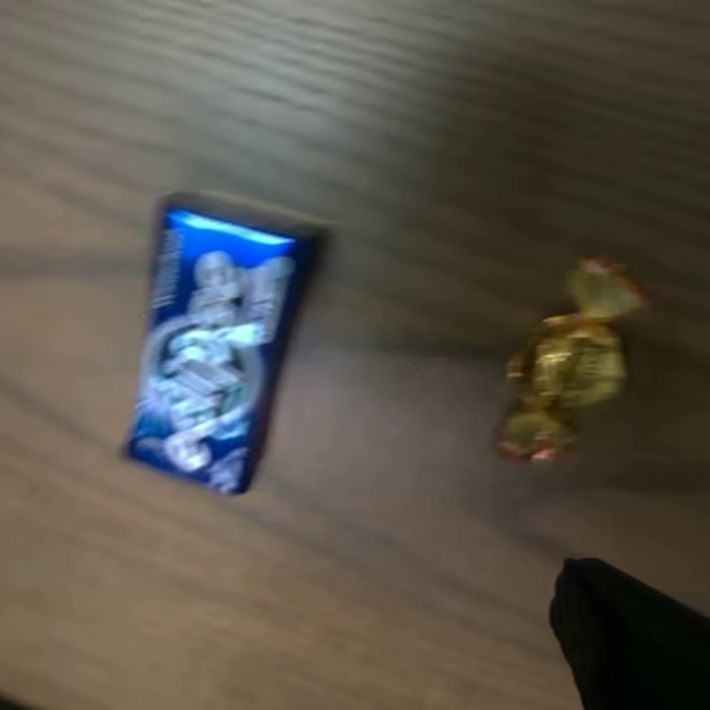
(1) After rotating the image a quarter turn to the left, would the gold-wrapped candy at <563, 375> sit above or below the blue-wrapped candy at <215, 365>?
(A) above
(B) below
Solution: A
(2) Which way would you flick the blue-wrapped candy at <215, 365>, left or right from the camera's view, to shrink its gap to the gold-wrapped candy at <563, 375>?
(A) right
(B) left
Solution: A
